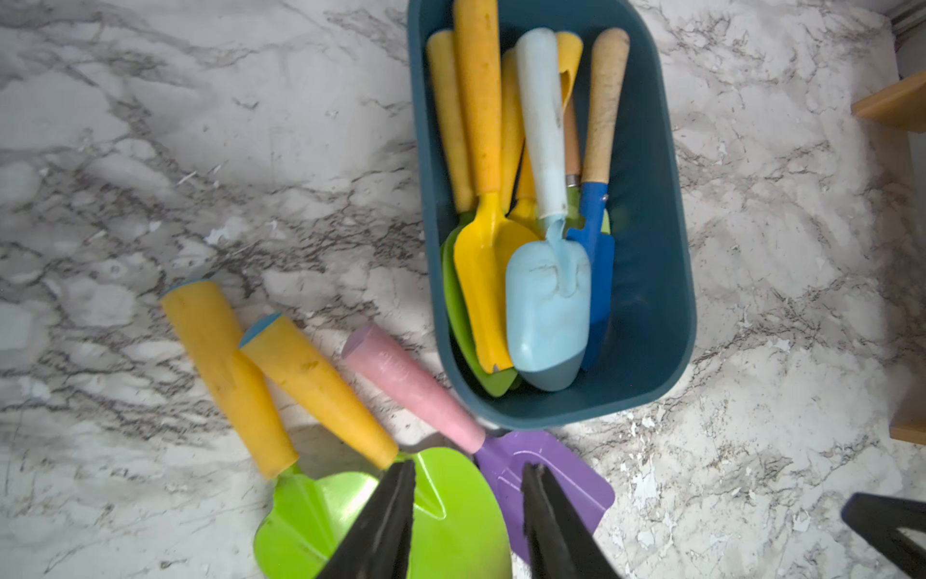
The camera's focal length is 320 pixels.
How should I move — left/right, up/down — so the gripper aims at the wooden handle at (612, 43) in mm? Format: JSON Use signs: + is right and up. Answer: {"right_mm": 94, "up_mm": 129}
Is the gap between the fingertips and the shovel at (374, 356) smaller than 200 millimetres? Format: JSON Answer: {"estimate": true}
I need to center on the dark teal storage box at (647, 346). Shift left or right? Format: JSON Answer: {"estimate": "right"}
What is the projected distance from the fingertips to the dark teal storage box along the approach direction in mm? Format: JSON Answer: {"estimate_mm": 118}
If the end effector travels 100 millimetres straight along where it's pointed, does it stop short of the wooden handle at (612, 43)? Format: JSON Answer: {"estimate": true}
